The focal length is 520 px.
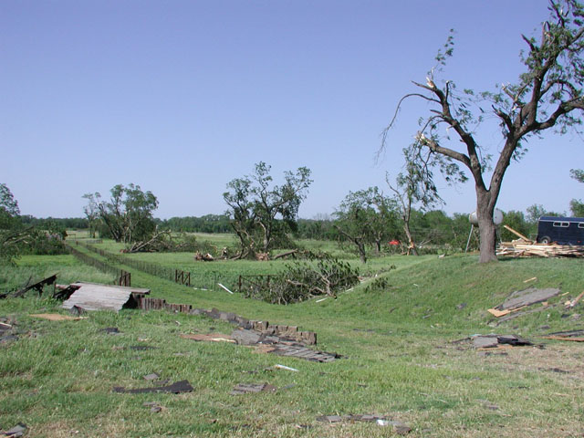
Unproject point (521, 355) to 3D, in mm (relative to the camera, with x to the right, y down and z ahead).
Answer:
(4463, 2653, 10047)

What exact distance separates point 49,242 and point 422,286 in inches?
2093

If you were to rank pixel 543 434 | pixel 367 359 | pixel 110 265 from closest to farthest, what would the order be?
1. pixel 543 434
2. pixel 367 359
3. pixel 110 265

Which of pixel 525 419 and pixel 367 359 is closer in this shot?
pixel 525 419

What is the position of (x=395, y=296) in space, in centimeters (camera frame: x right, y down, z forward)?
(425, 317, 2122)

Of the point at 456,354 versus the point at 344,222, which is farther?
the point at 344,222

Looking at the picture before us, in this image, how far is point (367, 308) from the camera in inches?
821

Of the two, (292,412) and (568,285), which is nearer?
(292,412)

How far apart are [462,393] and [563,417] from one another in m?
1.33

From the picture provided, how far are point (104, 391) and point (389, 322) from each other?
1306cm

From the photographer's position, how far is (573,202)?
66000 mm

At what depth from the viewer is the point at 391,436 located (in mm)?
4883

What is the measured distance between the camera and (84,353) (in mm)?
7961

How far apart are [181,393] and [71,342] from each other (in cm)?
343

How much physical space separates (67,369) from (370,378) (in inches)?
169

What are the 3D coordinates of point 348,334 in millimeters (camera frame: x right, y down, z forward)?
(1511, 3107, 13906)

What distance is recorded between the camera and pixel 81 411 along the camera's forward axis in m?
5.36

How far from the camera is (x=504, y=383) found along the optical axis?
7.46 m

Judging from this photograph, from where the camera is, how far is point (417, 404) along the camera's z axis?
601 centimetres

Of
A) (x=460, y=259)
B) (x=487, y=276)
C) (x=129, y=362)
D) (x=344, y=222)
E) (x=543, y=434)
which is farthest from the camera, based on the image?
(x=344, y=222)

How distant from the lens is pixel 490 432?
199 inches

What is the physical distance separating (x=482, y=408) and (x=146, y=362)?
465cm

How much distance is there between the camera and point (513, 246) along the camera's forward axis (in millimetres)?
26094
